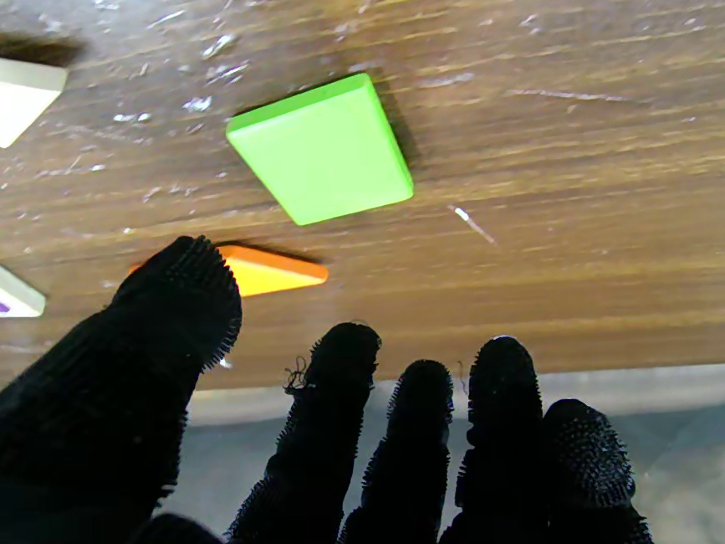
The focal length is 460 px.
Which one's further back, the spot at (503, 267) or the spot at (406, 83)?
=> spot at (503, 267)
For this image, determine the depth of the spot at (31, 209). In centimeters, please. Just the number.
=> 20.8
Is the spot at (222, 207) nearer than 38 cm to the camera or not?
=> yep
Which is further off, the spot at (282, 316) or the spot at (487, 41)?
=> spot at (282, 316)
How far is it from the spot at (222, 207) over to the spot at (406, 83)? In centimeters, please. Just the number.
=> 10.0
Tell me the distance from the viewpoint to the spot at (122, 13). In centimeters, please. Just the number.
=> 13.0
